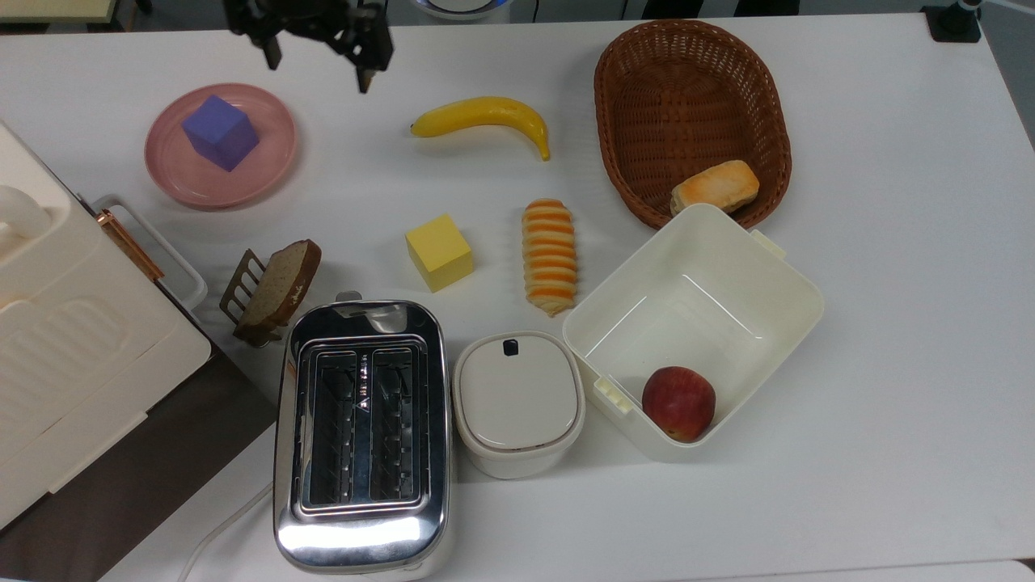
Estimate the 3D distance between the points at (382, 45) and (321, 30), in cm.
6.0
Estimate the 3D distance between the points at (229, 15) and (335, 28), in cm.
10.3
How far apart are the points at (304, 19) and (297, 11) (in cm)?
4.4
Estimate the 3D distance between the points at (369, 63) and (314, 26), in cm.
6.4
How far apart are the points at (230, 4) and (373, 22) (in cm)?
13.1
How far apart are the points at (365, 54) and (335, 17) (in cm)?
5.3
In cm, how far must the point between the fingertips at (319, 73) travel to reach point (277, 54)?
4.4
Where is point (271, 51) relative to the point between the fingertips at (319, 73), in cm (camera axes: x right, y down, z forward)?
-4.1, -1.5, -2.2
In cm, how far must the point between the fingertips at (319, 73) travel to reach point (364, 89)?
5.1
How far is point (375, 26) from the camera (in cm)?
62.8
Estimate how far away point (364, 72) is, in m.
0.69
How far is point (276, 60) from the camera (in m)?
0.71
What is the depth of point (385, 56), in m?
0.67
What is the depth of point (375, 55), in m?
0.65
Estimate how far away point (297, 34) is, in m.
0.66
